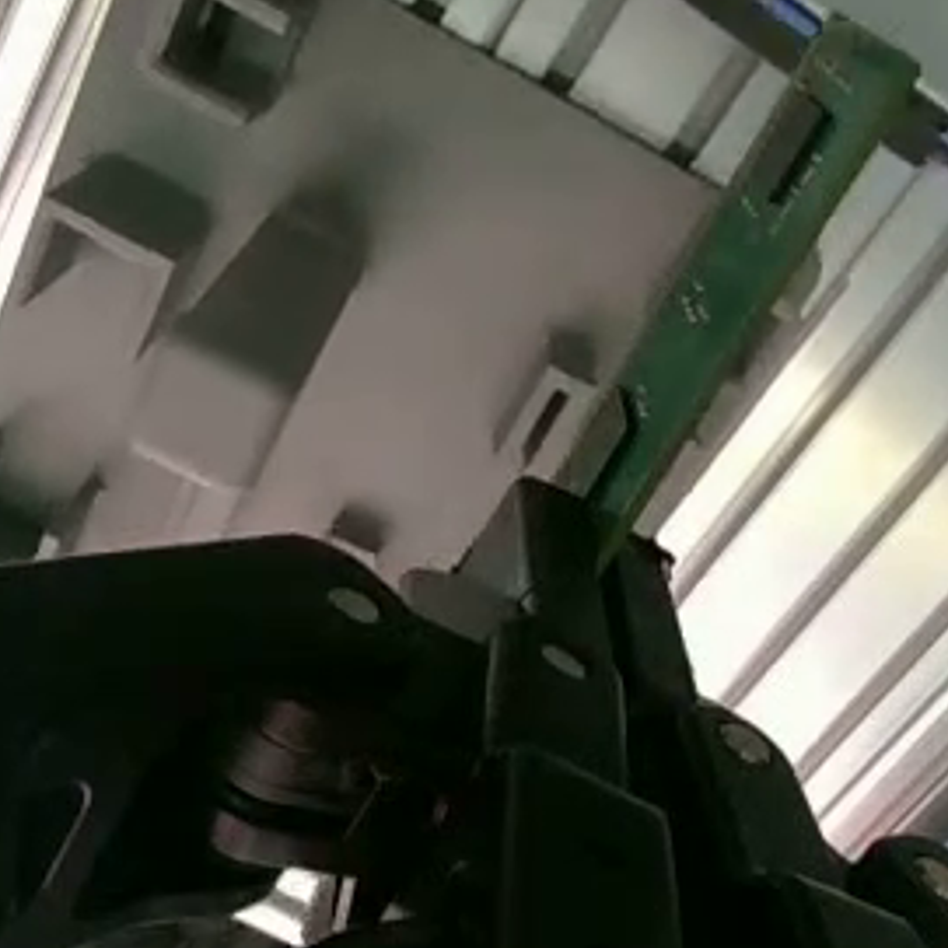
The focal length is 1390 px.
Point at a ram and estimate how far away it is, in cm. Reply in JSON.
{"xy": [750, 246], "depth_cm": 16.3}
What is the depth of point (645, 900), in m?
0.093
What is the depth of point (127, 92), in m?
0.381
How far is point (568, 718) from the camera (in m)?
0.117
